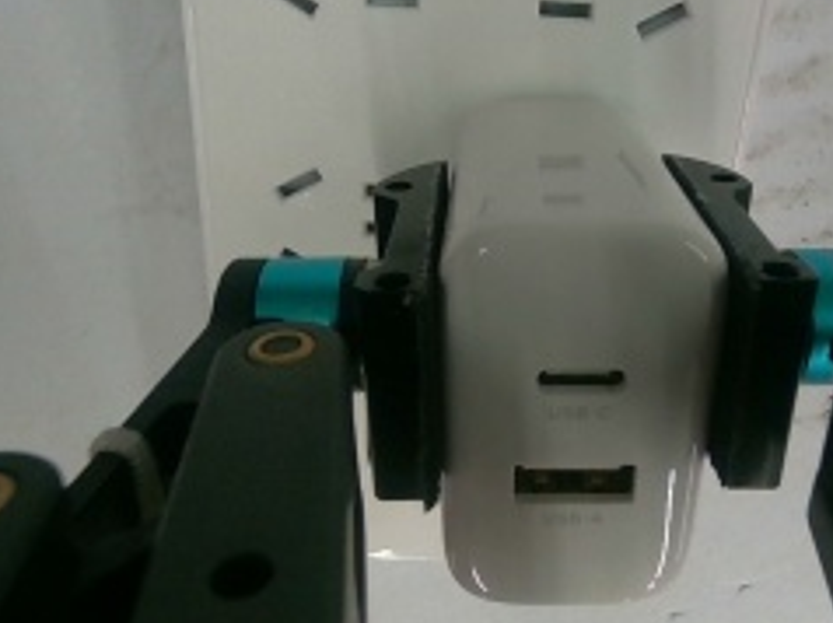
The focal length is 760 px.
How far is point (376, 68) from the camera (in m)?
0.114
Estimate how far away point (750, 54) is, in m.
0.113
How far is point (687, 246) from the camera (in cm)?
8.0
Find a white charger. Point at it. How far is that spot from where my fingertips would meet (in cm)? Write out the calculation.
Where the fingertips would meet: at (552, 309), depth ≈ 11.2 cm
White charger: at (582, 260), depth ≈ 8.0 cm
Ahead = object depth - fingertip depth = 8.0 - 11.2 = -3.2 cm
Right of the fingertips ≈ 0.1 cm
Down from the fingertips ≈ -0.7 cm
Total distance = √(ahead² + right² + down²) = √((-3.2)² + 0.1² + (-0.7)²) = 3.3 cm
